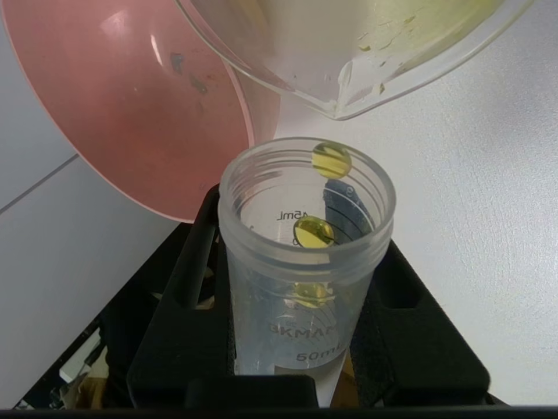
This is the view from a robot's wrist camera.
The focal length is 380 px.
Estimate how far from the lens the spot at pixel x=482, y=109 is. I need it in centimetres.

17.9 cm

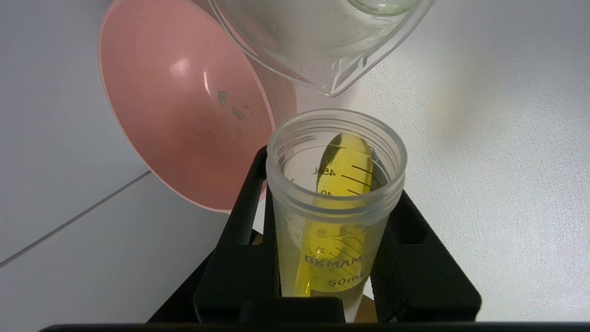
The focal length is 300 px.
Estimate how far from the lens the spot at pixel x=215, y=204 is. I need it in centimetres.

23.0 cm

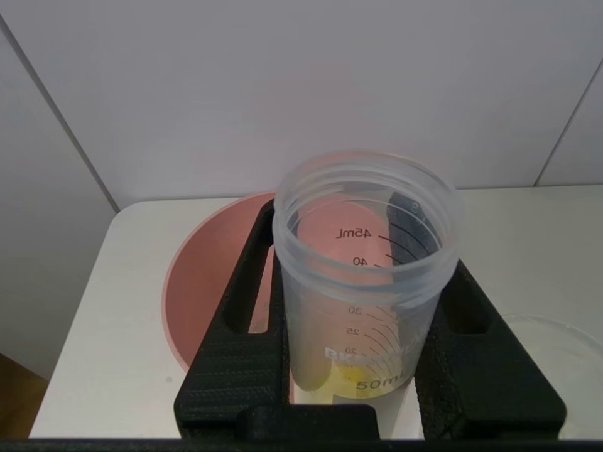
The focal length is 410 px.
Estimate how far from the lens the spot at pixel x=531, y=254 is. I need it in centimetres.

33.2 cm

